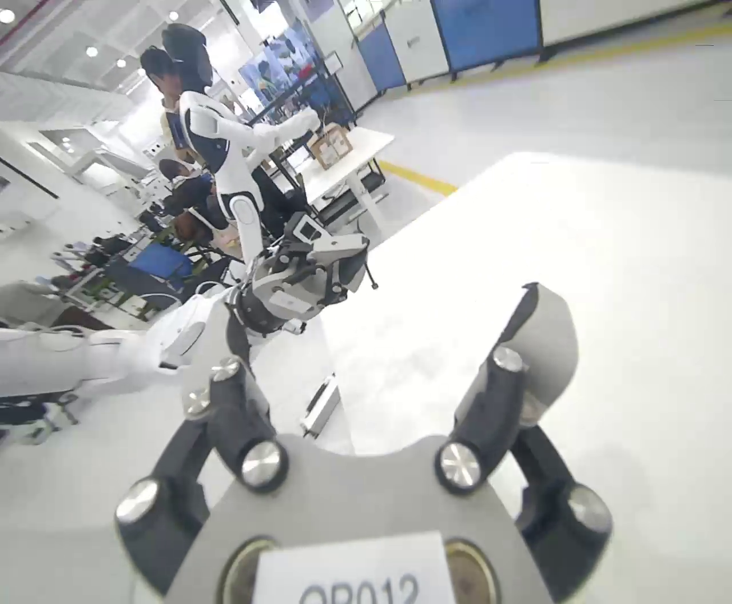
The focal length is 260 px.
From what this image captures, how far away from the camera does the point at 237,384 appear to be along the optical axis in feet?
0.26

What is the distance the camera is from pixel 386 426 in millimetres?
341

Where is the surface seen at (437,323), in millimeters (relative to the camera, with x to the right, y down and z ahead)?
(81, 63, 397)

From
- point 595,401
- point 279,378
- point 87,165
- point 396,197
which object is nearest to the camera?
point 595,401

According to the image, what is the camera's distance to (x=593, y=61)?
5.801 feet

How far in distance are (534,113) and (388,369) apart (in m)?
2.19

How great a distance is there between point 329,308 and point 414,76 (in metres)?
4.19

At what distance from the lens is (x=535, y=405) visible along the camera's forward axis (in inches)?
2.98

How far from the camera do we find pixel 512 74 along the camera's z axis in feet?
7.66

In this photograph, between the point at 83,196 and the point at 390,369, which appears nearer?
the point at 390,369

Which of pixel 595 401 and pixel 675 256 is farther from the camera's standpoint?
pixel 675 256

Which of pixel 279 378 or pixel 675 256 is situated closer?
pixel 675 256

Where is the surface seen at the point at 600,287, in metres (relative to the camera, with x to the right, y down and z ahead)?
(0.260, 0.006, 0.308)

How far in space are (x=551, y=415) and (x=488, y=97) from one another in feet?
9.42

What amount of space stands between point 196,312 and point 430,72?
4046 millimetres

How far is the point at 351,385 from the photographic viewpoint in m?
0.41

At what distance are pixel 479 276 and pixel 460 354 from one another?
133 mm

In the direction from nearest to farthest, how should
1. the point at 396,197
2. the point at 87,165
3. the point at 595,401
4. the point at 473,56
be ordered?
1. the point at 595,401
2. the point at 396,197
3. the point at 473,56
4. the point at 87,165

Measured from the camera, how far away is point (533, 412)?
75 millimetres

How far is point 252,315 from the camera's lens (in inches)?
10.50

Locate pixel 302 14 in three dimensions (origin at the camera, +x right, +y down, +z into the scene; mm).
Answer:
(-1077, -3506, 3331)

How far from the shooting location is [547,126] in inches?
64.64

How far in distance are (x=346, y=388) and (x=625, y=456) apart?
335 millimetres
